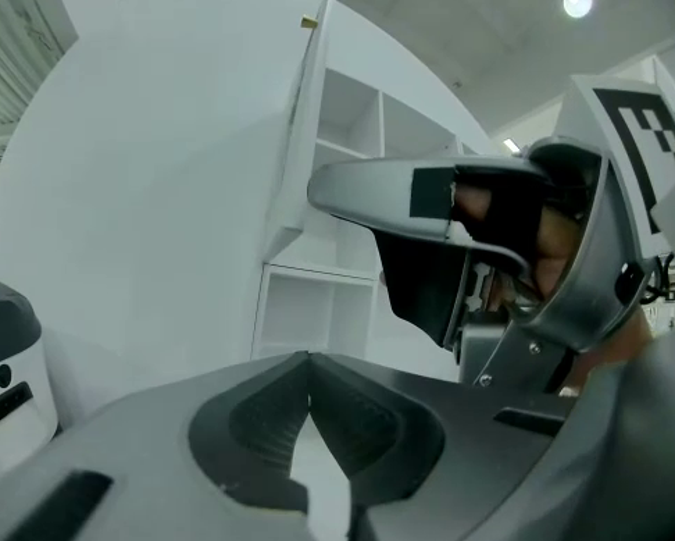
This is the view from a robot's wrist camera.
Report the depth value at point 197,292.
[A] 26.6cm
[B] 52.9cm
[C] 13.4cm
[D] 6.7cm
B
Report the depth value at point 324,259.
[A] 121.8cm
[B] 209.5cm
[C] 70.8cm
C
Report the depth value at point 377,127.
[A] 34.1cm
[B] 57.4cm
B
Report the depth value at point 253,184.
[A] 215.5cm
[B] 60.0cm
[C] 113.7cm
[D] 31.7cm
B
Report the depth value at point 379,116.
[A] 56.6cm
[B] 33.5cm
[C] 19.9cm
A
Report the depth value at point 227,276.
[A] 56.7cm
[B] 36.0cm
A
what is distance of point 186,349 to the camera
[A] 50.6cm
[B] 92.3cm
A
